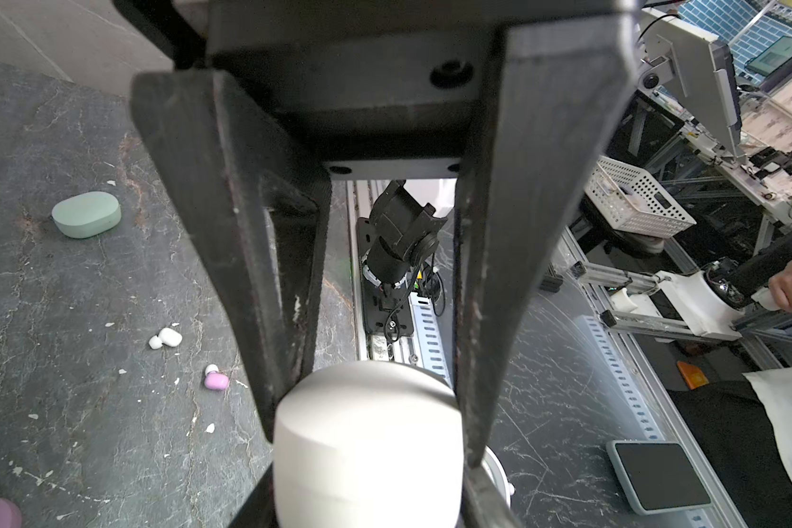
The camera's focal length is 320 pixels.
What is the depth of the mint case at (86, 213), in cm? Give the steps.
True span ≈ 4.6 cm
Edges: (80, 194), (94, 235)
Span in pixels = √((94 − 80)² + (235 − 194)²) = 43 px
Depth = focal length × true span / span in pixels = 320 × 4.6 / 43 = 34.2 cm
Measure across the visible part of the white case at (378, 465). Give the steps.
True span ≈ 3.8 cm
Edges: (273, 465), (463, 465)
Span in pixels = 463 − 273 = 190 px
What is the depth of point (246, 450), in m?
0.30
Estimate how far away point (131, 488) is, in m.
0.26
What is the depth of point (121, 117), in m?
0.48
